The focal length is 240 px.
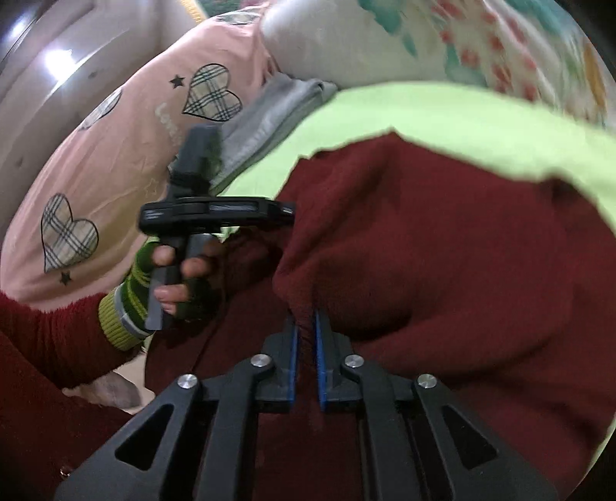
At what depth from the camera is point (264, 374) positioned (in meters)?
0.07

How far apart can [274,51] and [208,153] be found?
0.61m

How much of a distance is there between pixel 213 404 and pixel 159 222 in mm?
173

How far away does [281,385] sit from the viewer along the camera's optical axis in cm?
7.2

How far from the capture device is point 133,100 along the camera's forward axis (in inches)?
15.32

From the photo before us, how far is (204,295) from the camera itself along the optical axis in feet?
0.76

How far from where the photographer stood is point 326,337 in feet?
0.31

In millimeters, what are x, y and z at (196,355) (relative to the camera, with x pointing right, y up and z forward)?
(-122, -111, 231)

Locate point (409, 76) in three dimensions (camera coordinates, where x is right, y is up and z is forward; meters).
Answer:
(0.210, 0.361, 0.346)

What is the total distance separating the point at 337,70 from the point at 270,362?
0.63m

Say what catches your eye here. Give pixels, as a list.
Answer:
- sweater (442, 231)

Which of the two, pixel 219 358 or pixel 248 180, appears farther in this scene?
pixel 248 180

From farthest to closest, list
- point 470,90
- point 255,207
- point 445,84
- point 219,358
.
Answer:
point 445,84 → point 470,90 → point 219,358 → point 255,207

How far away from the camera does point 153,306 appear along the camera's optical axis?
0.696 feet

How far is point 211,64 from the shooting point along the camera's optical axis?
485 millimetres

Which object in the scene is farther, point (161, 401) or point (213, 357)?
point (213, 357)

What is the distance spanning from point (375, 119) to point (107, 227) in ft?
2.19

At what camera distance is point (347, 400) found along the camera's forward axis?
65mm
